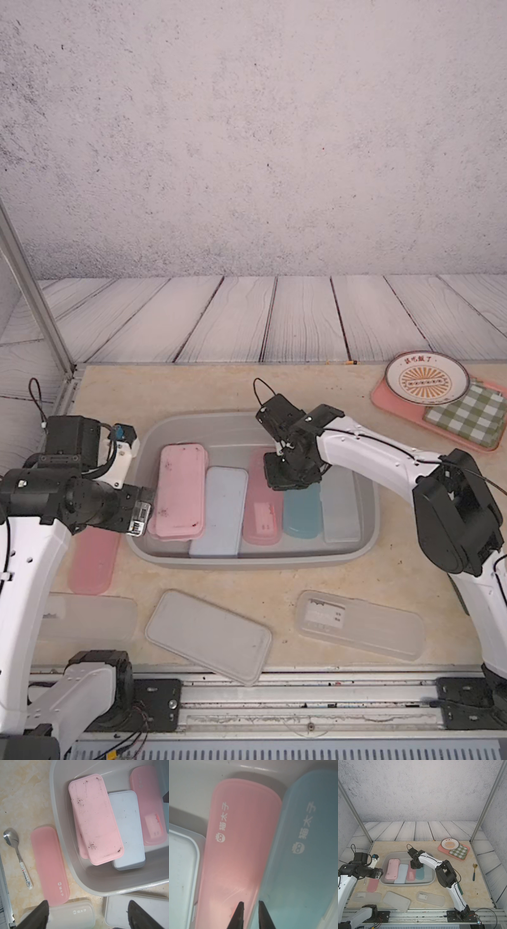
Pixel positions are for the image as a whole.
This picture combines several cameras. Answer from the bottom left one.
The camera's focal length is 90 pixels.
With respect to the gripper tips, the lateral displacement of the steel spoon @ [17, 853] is 20.5 cm to the left.
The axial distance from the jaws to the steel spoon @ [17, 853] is 18.6 cm.
